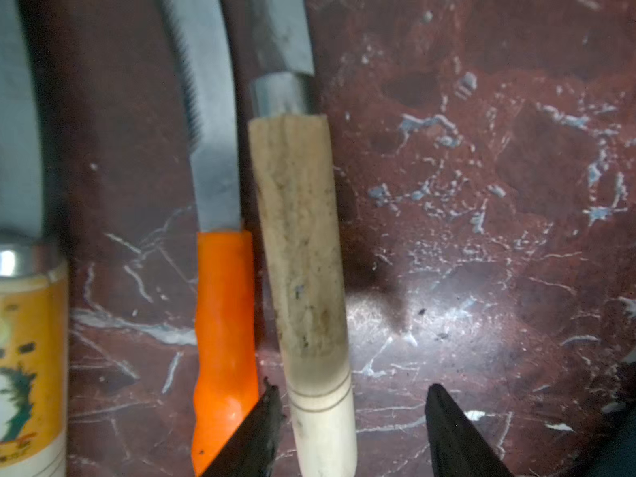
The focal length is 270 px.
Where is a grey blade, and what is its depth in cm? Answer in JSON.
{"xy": [194, 17], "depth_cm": 6.6}
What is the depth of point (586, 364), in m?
0.124
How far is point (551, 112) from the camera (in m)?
0.086
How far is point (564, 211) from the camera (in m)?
0.098
